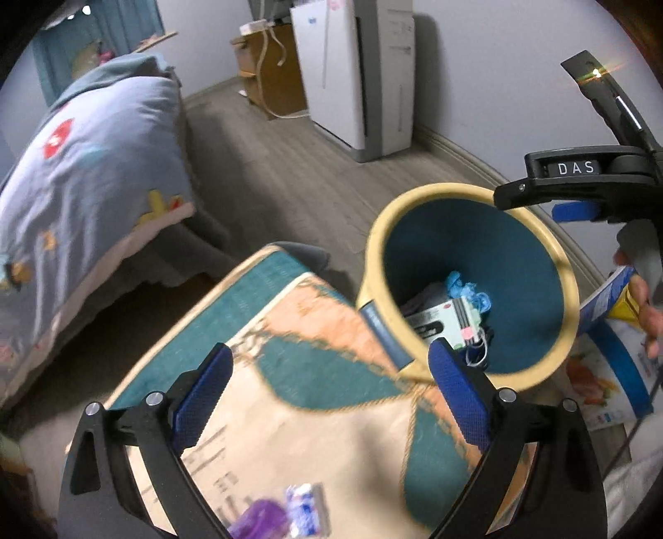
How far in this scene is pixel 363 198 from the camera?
68.0cm

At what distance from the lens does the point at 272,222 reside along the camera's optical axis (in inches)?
26.19

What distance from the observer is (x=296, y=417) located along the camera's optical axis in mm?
199

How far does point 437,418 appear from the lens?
0.592 feet

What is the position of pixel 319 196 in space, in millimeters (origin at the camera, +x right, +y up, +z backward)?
(-35, 221, -702)

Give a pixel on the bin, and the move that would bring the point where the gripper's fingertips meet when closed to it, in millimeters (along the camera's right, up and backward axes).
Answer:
(473, 195), offset (186, 138, -158)

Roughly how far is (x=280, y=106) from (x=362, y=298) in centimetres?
121.6

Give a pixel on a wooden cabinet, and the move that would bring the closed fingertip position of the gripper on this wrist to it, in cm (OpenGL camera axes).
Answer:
[265,62], offset (-29.7, 98.3, -69.5)

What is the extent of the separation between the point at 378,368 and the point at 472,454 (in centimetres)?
12.3

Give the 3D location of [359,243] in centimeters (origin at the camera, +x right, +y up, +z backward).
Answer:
(6.3, 7.2, -59.4)

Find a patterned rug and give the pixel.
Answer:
[290, 332]

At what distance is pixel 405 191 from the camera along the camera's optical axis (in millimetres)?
683

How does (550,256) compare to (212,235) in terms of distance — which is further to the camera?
(212,235)

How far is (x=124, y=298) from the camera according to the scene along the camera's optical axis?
1.884 feet

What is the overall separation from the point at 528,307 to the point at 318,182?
0.65 m

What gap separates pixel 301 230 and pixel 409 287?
1.075 ft

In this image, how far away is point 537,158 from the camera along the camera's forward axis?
8.9 cm

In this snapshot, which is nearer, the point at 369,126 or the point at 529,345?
the point at 529,345

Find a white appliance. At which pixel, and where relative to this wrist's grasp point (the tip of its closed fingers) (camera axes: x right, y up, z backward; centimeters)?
(352,75), offset (5.6, 57.0, -40.3)

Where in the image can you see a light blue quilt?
[83, 187]

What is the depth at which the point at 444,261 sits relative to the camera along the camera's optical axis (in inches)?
15.45
